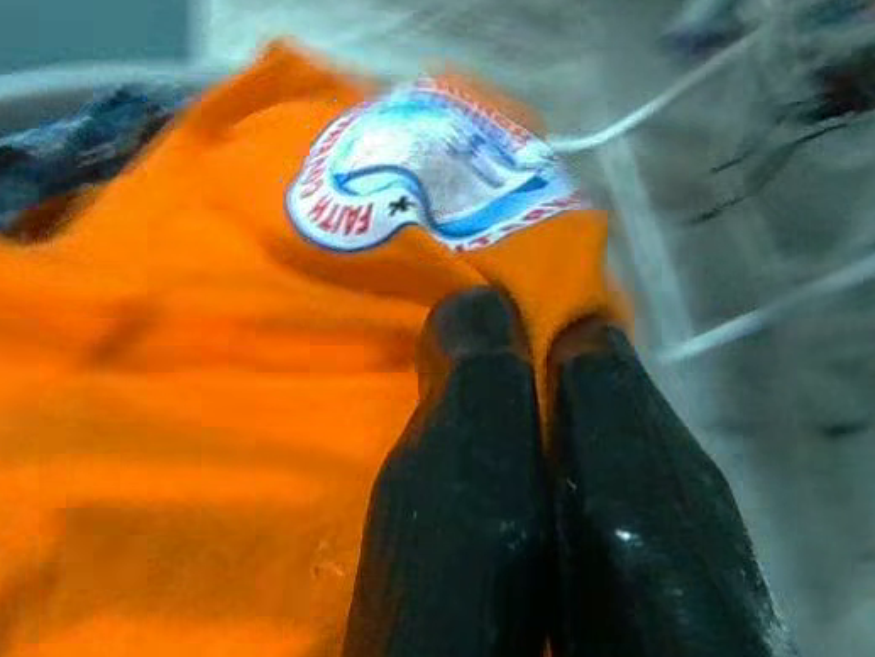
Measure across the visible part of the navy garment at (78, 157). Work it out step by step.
Real size ≈ 2.2 cm
Opposite edges: (60, 121), (91, 183)
Apparent size = √((91 − 60)² + (183 − 121)²) = 69 px
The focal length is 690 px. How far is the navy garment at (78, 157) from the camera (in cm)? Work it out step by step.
Depth = focal length × real size ÷ apparent size = 690 × 2.2 ÷ 69 = 22.0 cm
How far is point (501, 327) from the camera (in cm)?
8.1
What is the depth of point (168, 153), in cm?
18.1
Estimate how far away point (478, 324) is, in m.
0.081
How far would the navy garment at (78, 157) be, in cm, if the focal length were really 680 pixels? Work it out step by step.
Depth = focal length × real size ÷ apparent size = 680 × 2.2 ÷ 69 = 21.7 cm
